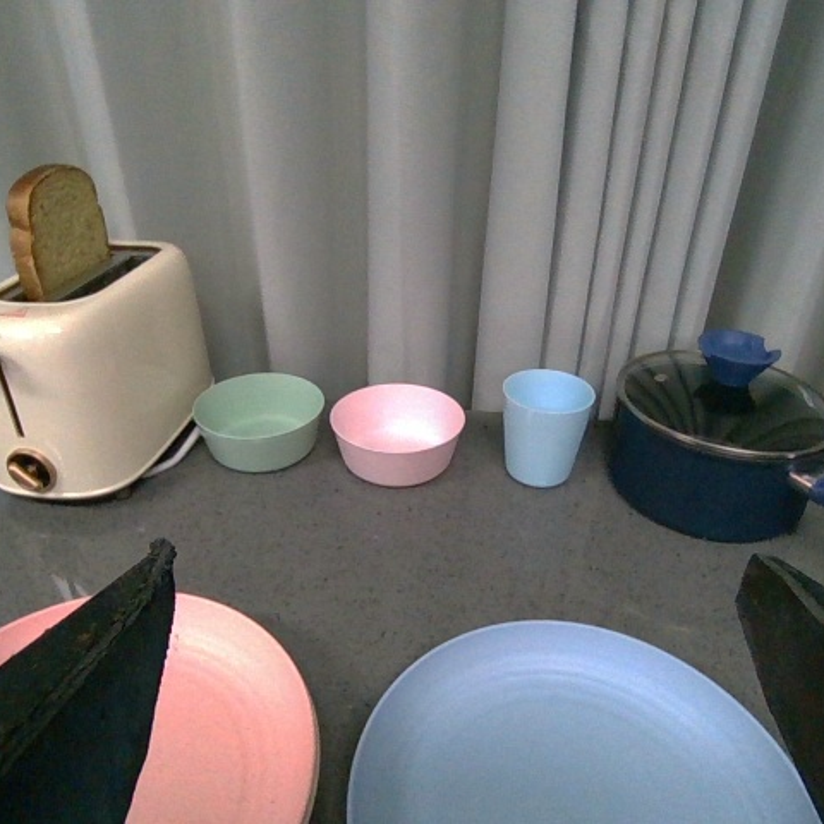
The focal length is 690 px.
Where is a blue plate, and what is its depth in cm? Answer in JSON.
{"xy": [582, 737], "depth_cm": 37.6}
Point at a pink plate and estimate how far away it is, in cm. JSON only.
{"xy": [232, 704], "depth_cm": 38.0}
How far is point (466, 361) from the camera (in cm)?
68.9
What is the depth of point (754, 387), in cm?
54.9
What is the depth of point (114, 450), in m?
0.532
